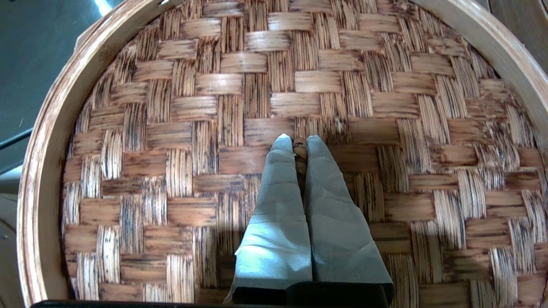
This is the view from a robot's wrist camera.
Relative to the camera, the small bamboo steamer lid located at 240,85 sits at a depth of 14.3 centimeters.
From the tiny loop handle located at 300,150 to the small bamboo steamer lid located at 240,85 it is 4.6 centimeters.
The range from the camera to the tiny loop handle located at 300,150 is 13.3 centimeters.
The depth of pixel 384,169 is 13.2 centimeters.
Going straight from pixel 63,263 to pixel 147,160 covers 6.7 centimeters.
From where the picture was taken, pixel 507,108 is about 14.5 centimeters away.
